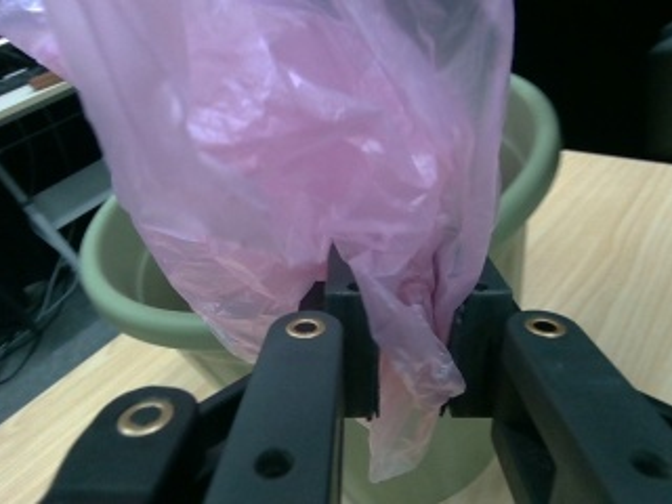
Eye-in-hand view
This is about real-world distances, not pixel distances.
Based on this photo, what's the distance between the spot at pixel [7, 372] and the spot at pixel [68, 425]?
~1525 millimetres
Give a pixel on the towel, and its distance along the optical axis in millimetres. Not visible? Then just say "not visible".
not visible
In this picture, how far from the camera is the spot at pixel [639, 171]?
~441 millimetres
